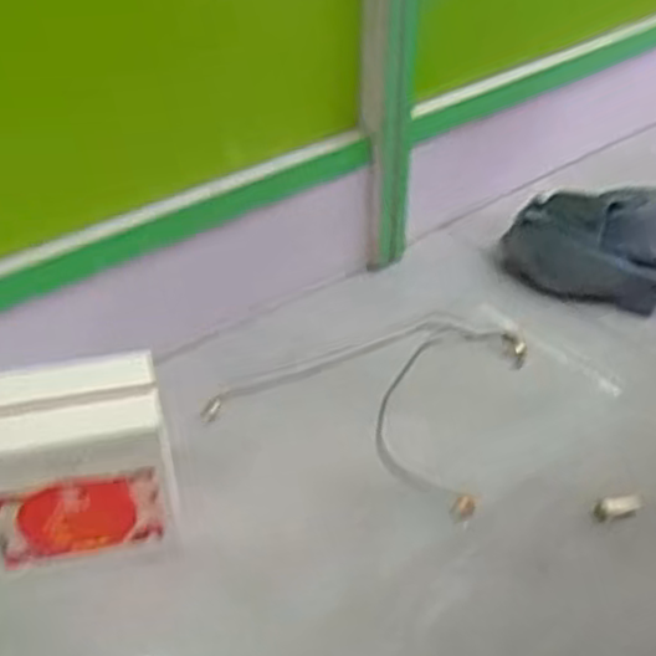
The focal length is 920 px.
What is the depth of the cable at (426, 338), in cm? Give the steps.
Endpoints: (202, 406), (476, 508)
True size: about 22.7 cm
Apparent size = sqrt((476 - 202)^2 + (508 - 406)^2) = 292 px
Distance = focal length * true size / apparent size = 920 * 22.7 / 292 = 71.5 cm
